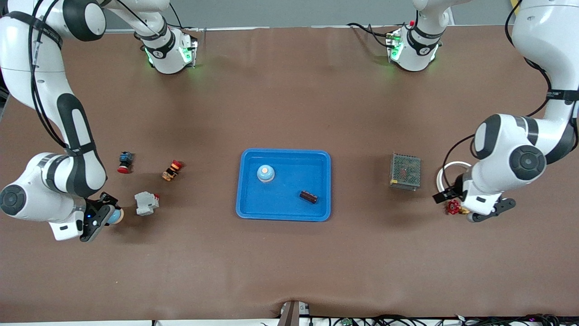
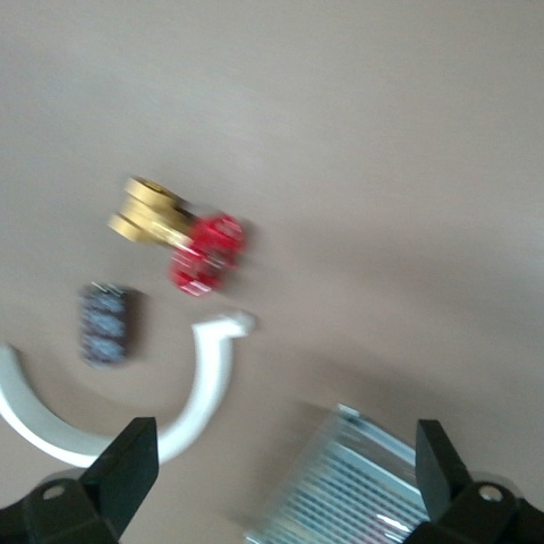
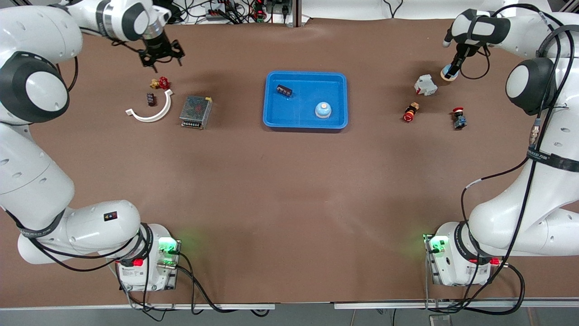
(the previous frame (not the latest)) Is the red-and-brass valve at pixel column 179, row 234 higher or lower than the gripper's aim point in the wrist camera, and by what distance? 79 millimeters up
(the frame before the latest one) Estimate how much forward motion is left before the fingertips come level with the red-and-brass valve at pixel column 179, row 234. 102 millimeters
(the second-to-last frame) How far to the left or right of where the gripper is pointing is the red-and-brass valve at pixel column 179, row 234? 69 millimeters to the left
